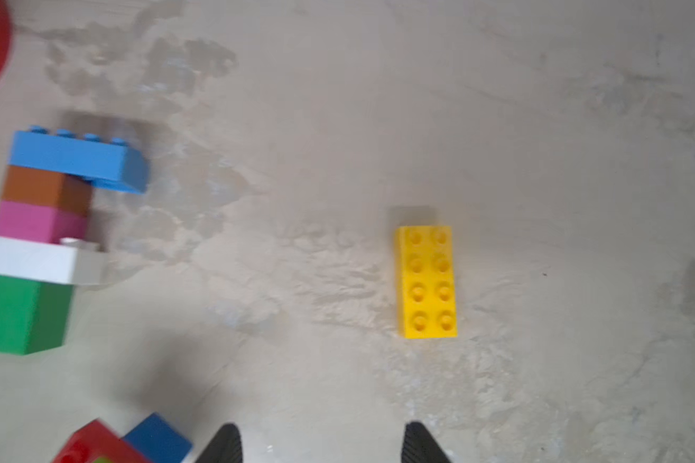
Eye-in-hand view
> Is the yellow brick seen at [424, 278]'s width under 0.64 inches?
no
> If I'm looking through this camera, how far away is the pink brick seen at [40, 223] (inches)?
I'd say 8.0 inches.
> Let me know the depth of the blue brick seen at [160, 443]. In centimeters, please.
I'd estimate 20.7 centimeters.
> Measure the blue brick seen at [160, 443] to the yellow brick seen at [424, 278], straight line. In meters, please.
The distance is about 0.181 meters.
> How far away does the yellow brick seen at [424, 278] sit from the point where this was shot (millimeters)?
Roughly 222 millimeters.
